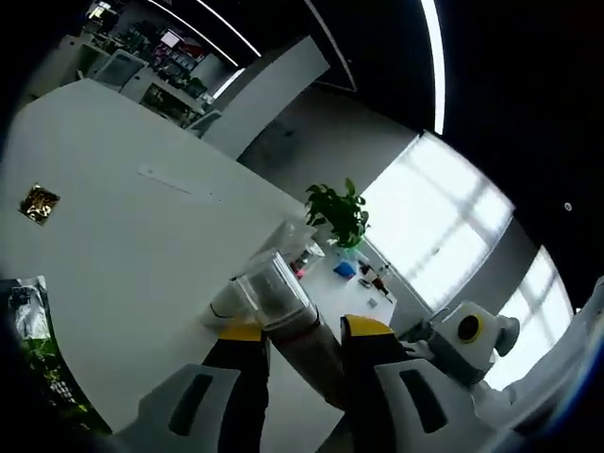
1. Next, the distance between the potted plant near x=338, y=214 and the spot at x=303, y=190. Tell me briefly.
Close to 2033 mm.
2. farther from camera: the spot at x=226, y=135 than the potted plant near x=338, y=214?
Yep.
3. From the camera, how far is the spot at x=303, y=190? Tell me briefly.
Close to 2932 mm.
4. How far is the spot at x=210, y=184 from where the picture was taken? Tell me briefly.
Approximately 575 mm.
5. Which is the more distant of the spot at x=253, y=74 and the spot at x=294, y=229? Tell me briefly.
The spot at x=253, y=74 lies farther out.
